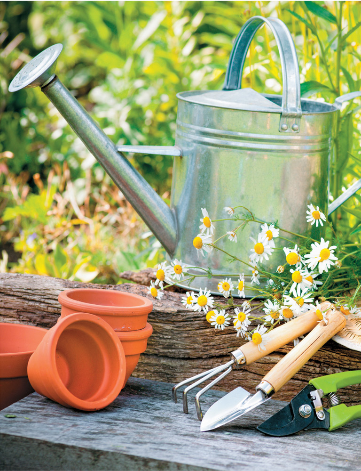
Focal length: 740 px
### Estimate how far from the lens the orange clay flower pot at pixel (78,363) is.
92.1 centimeters

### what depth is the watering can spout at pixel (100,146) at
101.9 centimeters

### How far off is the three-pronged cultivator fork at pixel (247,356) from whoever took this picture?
88.7 centimeters

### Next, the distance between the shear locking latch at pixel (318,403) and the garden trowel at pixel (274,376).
6.7 centimeters

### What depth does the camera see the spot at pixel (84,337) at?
91.6 centimeters

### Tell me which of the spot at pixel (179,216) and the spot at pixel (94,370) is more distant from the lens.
The spot at pixel (179,216)

